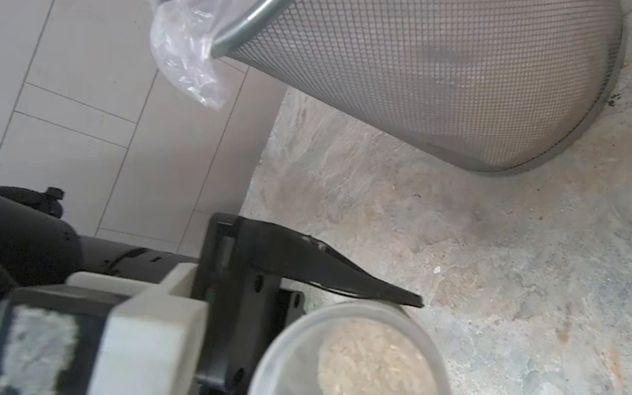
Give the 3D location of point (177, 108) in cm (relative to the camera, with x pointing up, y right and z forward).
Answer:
(13.3, -21.2, 75.4)

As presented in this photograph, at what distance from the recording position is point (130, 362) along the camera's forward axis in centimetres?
13.0

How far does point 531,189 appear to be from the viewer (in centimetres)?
35.8

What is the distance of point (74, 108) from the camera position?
694 millimetres

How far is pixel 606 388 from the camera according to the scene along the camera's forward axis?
0.276m

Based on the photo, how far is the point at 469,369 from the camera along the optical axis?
36.9cm

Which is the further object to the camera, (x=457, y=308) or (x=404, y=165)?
(x=404, y=165)

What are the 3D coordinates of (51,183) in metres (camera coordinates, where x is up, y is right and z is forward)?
(0.019, -0.364, 0.710)

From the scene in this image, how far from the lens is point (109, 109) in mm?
714

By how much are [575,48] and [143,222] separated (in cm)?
70.5

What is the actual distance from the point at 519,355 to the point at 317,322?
0.294 m

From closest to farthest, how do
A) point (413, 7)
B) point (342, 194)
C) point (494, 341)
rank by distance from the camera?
point (413, 7)
point (494, 341)
point (342, 194)

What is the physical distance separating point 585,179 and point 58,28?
68.2 cm

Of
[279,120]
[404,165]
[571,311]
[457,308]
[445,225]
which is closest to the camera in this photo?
[571,311]

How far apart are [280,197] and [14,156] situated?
1.145 feet

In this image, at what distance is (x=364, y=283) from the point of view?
7.72 inches

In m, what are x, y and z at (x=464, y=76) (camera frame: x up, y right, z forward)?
(0.072, 0.096, 0.257)

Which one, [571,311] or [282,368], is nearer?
[282,368]

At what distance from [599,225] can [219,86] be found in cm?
29.6

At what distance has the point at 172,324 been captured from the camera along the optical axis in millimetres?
131

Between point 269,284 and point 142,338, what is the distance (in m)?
0.091

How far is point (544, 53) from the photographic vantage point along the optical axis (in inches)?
10.24

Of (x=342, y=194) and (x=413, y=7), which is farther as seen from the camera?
(x=342, y=194)
